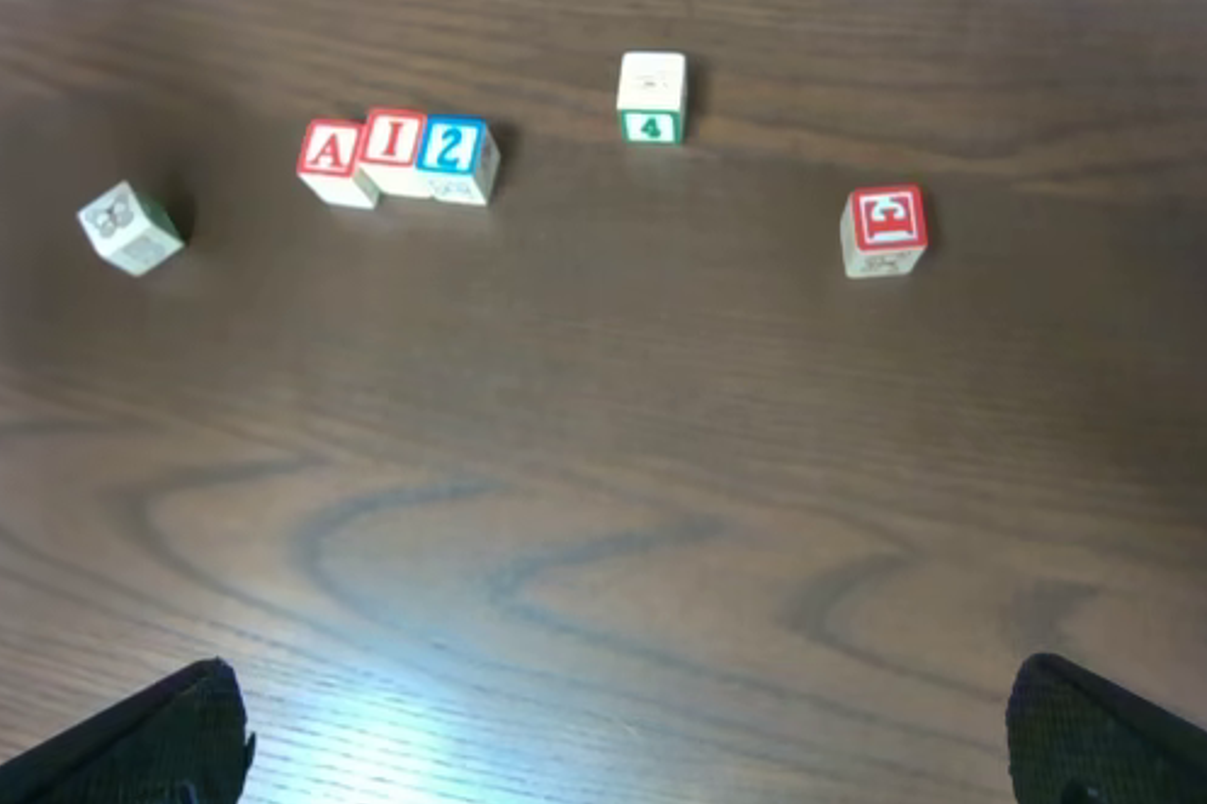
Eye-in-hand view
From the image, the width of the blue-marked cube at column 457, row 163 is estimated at 0.038 m.
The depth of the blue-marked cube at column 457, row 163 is 0.373 m.
